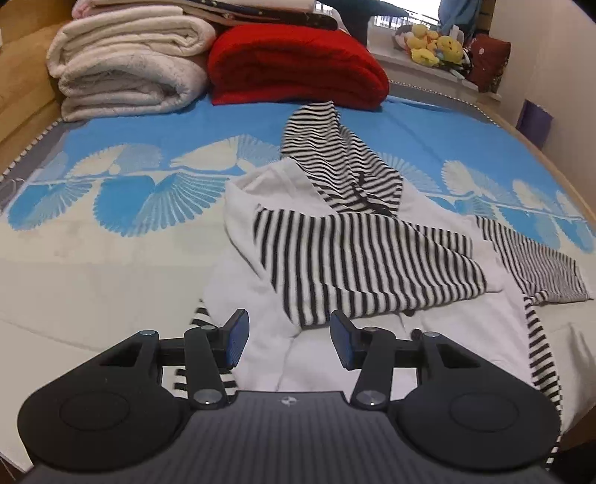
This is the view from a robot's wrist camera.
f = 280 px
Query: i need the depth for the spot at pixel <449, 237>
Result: 41.0 cm.
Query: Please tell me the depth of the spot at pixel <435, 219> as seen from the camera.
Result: 45.8 cm.
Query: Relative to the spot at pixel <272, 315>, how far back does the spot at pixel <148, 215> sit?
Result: 9.8 cm.
